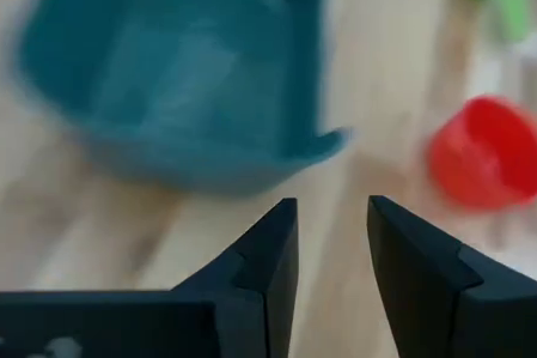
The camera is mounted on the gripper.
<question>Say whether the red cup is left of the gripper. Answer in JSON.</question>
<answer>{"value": false}</answer>
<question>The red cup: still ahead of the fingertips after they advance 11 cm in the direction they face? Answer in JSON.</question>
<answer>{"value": true}</answer>
